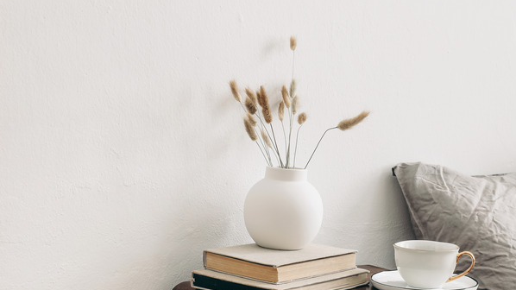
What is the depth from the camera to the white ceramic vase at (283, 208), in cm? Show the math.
Edges: (283, 168), (283, 250)
Actual span across the line of sight ~ 14.2 cm
Span in the image = 250 - 168 = 82 px
Focal length ~ 630 px
Depth = focal length * actual span / span in the image = 630 * 14.2 / 82 = 109.1 cm
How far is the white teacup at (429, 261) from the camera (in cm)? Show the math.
Edges: (395, 263), (475, 263)
Actual span across the line of sight ~ 13.3 cm
Span in the image = 475 - 395 = 80 px
Depth = focal length * actual span / span in the image = 630 * 13.3 / 80 = 104.7 cm
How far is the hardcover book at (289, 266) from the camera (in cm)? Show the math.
Edges: (203, 262), (356, 264)
Actual span across the line of sight ~ 25.1 cm
Span in the image = sqrt((356 - 203)**2 + (264 - 262)**2) = 153 px
Depth = focal length * actual span / span in the image = 630 * 25.1 / 153 = 103.4 cm
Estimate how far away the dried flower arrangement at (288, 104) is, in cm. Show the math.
Edges: (232, 80), (306, 168)
Actual span across the line of sight ~ 22.2 cm
Span in the image = sqrt((306 - 232)**2 + (168 - 80)**2) = 115 px
Depth = focal length * actual span / span in the image = 630 * 22.2 / 115 = 121.6 cm
